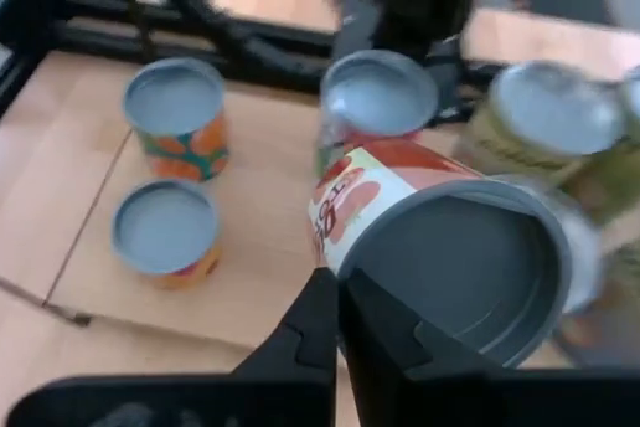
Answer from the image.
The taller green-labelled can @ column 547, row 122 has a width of 6 centimeters.
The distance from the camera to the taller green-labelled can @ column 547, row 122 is 22 centimeters.
